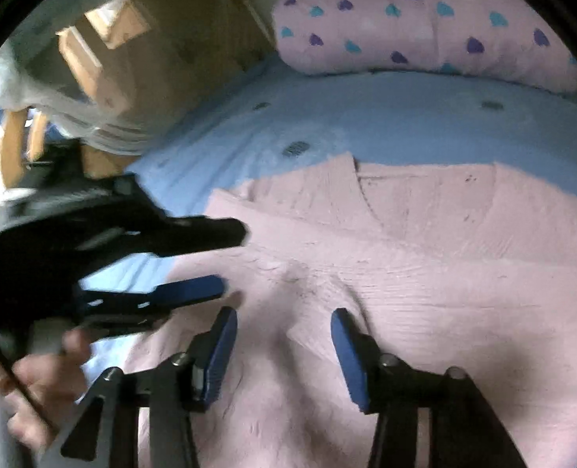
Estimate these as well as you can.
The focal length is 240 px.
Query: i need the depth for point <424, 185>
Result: About 7 in.
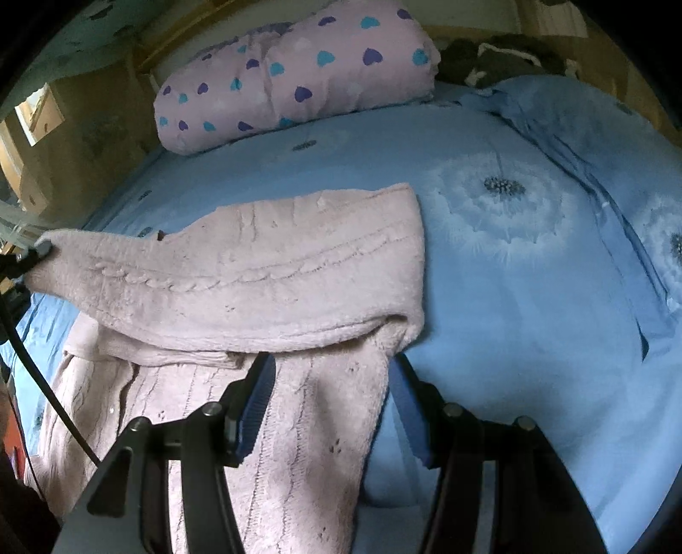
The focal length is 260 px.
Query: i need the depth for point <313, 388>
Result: About 6 in.
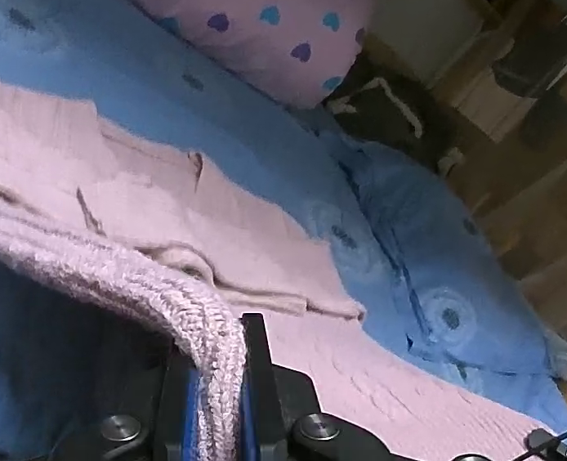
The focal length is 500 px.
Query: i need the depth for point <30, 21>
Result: About 23 in.
